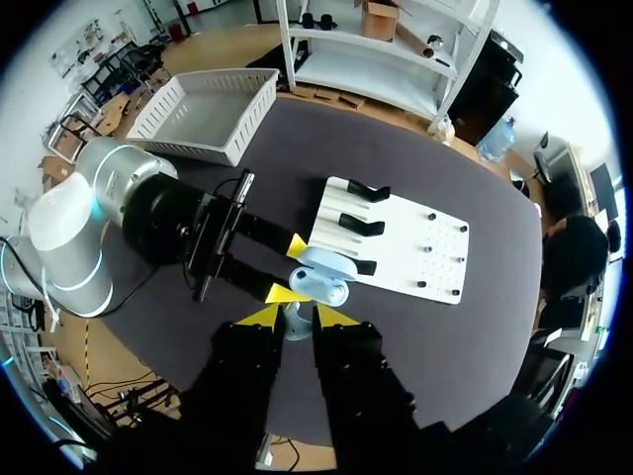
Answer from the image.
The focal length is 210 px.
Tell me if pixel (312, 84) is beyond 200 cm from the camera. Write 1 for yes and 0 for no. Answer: 0
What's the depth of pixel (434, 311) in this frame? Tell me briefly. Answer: Looks like 29.3 cm.
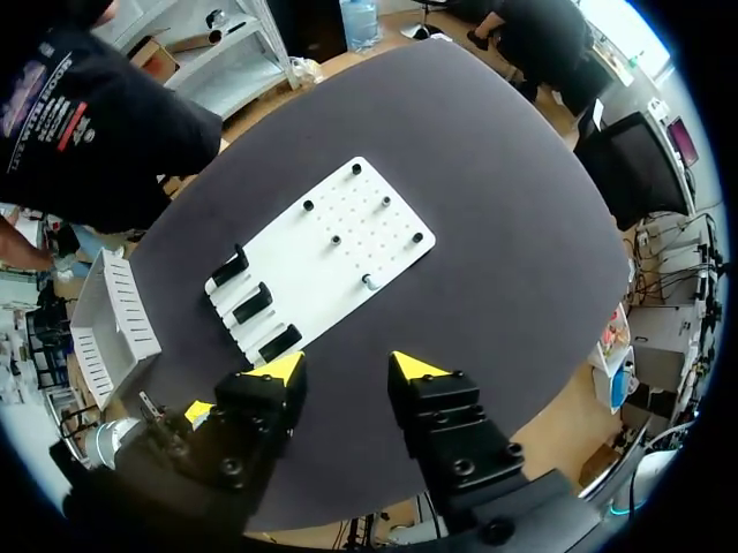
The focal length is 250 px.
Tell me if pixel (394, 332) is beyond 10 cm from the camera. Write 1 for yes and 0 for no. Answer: 1
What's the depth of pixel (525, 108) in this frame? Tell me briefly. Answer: Looks like 30.8 cm.
